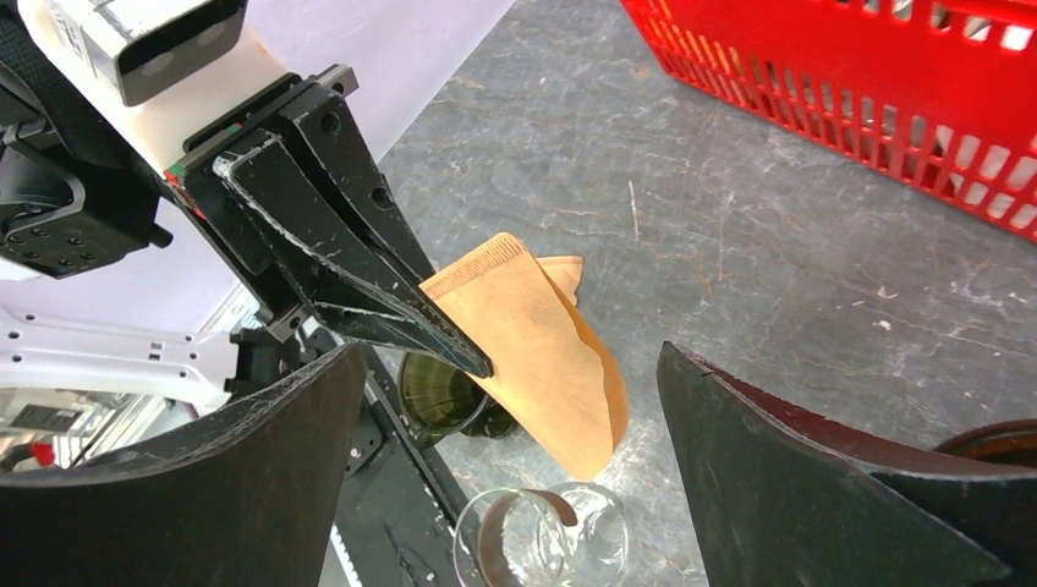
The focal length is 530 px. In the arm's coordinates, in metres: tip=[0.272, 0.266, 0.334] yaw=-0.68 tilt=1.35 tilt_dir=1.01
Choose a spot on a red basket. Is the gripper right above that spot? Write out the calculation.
Red basket: pixel (901, 84)
Where the gripper would land: (602, 409)
Gap right in the picture: about 0.161 m
Gap up in the picture: about 0.187 m
Picture right, in the arm's axes = (cos(yaw), sin(yaw)) = (cos(-0.68), sin(-0.68)) = (0.778, -0.629)
Picture up, in the arm's axes = (-sin(yaw), cos(yaw)) = (0.629, 0.778)
Move = gap right * picture right + gap up * picture up = 0.161 * (0.778, -0.629) + 0.187 * (0.629, 0.778) = (0.243, 0.044) m
Target = tip + move = (0.272, 0.266) + (0.243, 0.044) = (0.515, 0.310) m
Distance to move = sqrt(0.243^2 + 0.044^2) = 0.247 m
Lined up (within 0.02 m)? 0.247 >= 0.02, so no
